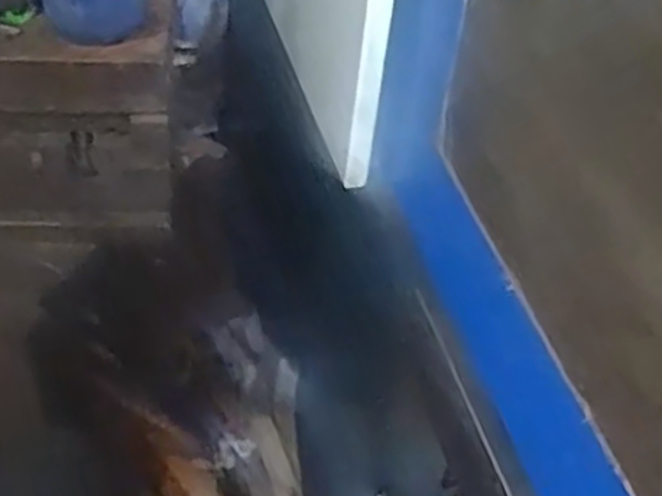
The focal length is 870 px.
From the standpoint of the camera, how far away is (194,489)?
148.8cm

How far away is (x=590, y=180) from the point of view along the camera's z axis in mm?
506

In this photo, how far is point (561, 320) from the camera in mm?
534

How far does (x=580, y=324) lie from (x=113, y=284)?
3.715 ft

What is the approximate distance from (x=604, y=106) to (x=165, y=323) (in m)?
1.172

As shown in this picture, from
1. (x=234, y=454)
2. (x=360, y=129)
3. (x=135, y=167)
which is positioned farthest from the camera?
(x=234, y=454)

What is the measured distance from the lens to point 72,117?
819 mm

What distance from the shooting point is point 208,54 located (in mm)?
1770

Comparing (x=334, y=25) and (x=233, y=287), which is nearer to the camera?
(x=334, y=25)

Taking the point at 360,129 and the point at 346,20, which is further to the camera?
the point at 346,20

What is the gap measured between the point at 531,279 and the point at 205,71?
4.443 feet

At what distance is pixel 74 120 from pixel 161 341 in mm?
784

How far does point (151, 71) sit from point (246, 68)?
3.412 ft

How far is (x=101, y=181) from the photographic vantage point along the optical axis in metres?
0.876

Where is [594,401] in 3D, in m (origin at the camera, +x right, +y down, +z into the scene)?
(0.143, 0.084, 0.497)

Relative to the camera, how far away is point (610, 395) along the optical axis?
1.593 ft

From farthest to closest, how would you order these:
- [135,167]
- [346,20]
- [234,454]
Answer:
1. [234,454]
2. [346,20]
3. [135,167]

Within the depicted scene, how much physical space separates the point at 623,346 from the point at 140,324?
1.183 m

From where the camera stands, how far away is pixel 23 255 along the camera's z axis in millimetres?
930

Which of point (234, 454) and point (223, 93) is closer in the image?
point (234, 454)

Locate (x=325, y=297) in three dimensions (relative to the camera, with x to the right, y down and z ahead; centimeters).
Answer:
(-1.1, 8.4, 150.9)

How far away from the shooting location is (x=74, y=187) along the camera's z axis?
34.47 inches

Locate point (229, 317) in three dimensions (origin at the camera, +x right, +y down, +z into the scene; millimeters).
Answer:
(-182, 123, 1534)
